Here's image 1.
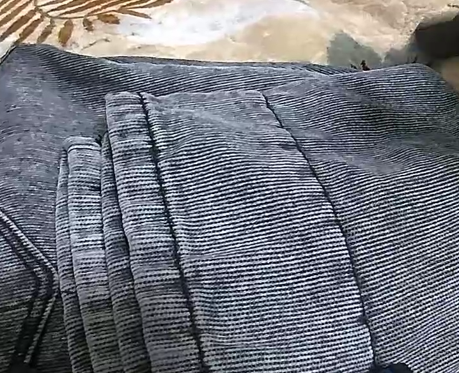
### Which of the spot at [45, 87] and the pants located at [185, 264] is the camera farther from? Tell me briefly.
The spot at [45, 87], by depth.

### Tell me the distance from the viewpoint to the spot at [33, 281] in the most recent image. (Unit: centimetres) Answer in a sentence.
I'd estimate 10.6 centimetres.

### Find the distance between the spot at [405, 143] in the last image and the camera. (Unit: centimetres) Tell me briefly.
Somewhere near 14.5 centimetres.

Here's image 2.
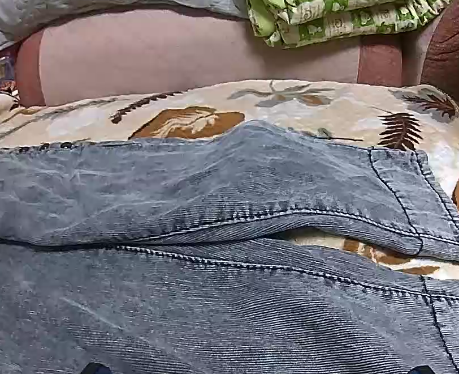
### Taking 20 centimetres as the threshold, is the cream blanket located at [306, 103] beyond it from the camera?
Yes.

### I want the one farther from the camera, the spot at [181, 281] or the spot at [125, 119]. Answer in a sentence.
The spot at [125, 119], it's more distant.

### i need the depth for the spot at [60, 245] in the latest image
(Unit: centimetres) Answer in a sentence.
That's 23.3 centimetres.

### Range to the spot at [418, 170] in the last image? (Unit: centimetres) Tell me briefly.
Around 31.5 centimetres.

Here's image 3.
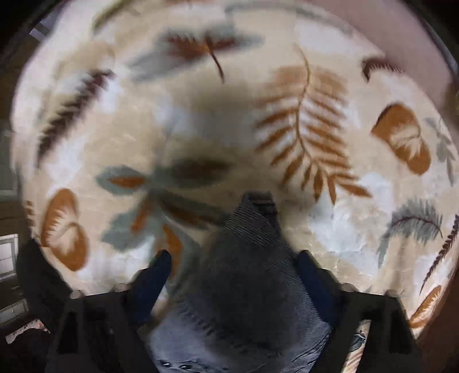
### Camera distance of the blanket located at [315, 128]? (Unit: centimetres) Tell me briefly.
About 15.5 centimetres.

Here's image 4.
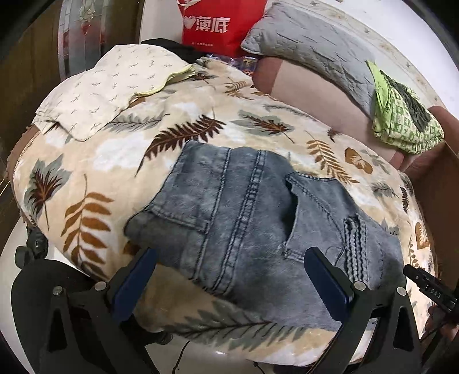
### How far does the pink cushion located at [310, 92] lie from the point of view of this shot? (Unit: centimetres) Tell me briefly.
Somewhere near 52.7 centimetres.

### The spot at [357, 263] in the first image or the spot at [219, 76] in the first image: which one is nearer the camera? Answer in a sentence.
The spot at [357, 263] in the first image is in front.

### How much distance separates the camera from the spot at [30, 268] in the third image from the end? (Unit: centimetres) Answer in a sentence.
I'd estimate 22.2 centimetres.

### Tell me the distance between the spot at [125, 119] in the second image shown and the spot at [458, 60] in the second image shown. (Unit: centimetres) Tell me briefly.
About 61.1 centimetres apart.

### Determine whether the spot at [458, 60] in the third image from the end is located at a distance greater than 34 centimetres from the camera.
Yes.

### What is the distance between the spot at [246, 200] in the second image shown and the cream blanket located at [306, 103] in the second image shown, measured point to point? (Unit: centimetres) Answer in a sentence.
That's roughly 32.0 centimetres.

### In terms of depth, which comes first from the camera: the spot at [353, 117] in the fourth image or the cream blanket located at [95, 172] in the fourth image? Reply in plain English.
Looks like the cream blanket located at [95, 172] in the fourth image.

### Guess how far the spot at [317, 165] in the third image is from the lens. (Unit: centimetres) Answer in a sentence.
It's 15.6 centimetres away.

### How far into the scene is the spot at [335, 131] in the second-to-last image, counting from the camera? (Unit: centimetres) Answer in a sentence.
I'd say 15.4 centimetres.

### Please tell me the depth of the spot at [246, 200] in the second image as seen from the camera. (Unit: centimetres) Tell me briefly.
21.7 centimetres, roughly.

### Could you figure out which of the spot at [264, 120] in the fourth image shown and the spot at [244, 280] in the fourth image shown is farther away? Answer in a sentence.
The spot at [264, 120] in the fourth image shown is farther.

